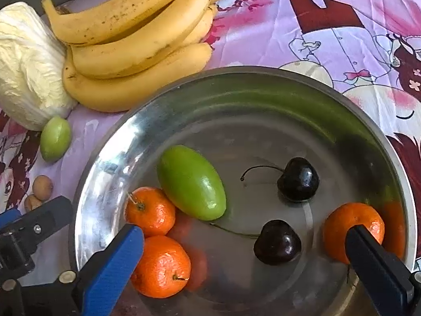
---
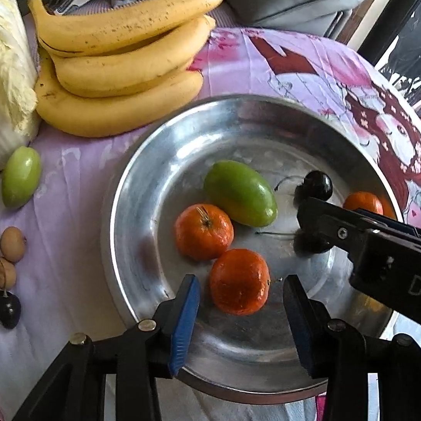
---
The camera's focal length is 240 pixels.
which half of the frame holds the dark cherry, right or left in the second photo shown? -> right
